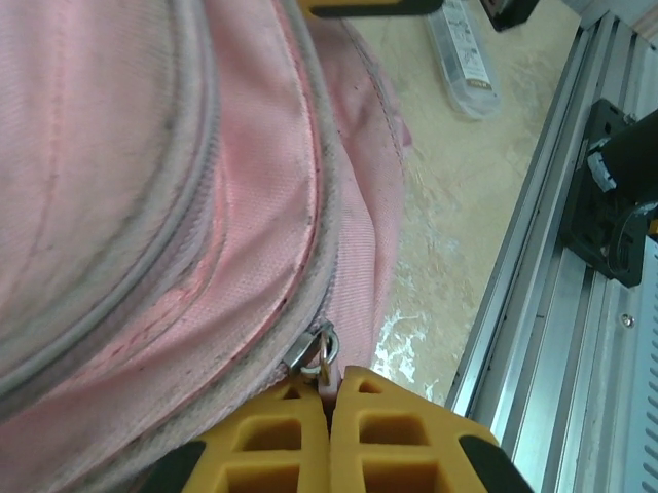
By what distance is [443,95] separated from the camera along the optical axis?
12.56 inches

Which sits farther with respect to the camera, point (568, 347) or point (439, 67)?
point (439, 67)

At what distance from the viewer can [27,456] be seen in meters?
0.063

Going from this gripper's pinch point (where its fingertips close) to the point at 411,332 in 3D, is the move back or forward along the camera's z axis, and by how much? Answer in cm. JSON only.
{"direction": "forward", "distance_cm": 12.9}

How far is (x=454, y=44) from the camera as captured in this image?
31.8cm

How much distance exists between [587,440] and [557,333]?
0.207 feet

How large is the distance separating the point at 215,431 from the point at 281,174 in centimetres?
5.2

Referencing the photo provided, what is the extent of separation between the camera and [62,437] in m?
0.064

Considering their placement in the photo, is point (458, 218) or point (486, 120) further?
point (486, 120)

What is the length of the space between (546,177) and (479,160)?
0.068 meters

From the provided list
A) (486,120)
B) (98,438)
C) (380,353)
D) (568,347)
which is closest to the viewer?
(98,438)

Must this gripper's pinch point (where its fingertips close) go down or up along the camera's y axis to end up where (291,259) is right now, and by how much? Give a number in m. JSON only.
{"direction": "up", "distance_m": 0.032}

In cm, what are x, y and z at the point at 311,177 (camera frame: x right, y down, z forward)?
(-0.3, -1.5, 8.8)

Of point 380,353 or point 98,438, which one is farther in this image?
point 380,353

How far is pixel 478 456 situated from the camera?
0.188ft

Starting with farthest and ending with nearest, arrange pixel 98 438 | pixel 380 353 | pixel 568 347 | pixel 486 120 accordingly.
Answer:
pixel 486 120 > pixel 568 347 > pixel 380 353 > pixel 98 438

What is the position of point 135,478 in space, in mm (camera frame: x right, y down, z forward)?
(-30, 36, 63)

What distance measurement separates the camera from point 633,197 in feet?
1.022

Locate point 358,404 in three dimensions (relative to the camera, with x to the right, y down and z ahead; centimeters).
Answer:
(0.6, 2.9, 7.4)

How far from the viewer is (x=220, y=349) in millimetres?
71

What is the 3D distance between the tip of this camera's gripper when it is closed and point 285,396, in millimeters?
18

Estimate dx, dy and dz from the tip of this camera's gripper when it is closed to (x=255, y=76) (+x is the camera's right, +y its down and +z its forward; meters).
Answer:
(-0.018, -0.074, 0.001)

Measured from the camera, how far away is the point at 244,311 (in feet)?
0.246

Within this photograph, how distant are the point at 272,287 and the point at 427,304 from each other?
17.2 cm

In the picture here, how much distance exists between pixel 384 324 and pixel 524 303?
108 mm

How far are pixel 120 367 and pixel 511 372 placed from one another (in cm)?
22.7

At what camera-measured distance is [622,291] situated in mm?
298
